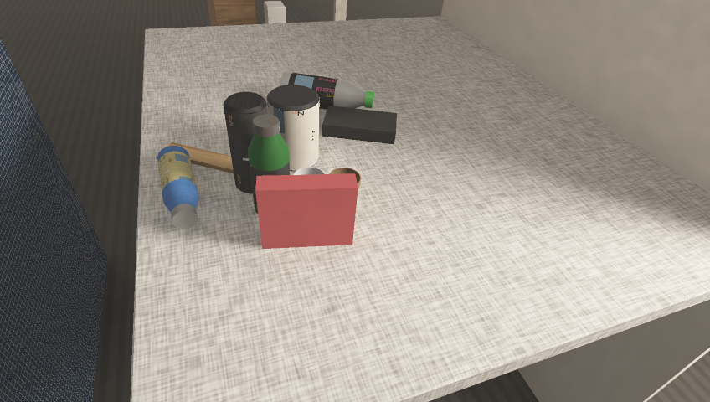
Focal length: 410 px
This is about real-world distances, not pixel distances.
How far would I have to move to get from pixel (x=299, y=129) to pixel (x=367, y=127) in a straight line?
154mm

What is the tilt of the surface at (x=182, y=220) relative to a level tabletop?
90 deg

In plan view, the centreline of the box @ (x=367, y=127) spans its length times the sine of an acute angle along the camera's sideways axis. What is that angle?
88 deg

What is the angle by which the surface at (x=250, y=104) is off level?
1 deg

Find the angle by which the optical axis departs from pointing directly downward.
49 deg

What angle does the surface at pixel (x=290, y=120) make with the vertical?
0 deg

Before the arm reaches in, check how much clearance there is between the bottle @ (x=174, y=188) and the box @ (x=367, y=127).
217mm

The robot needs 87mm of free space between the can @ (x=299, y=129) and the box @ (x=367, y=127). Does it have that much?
No

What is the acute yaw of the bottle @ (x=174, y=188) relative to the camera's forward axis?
27 deg

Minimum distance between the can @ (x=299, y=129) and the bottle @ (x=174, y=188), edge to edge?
115mm

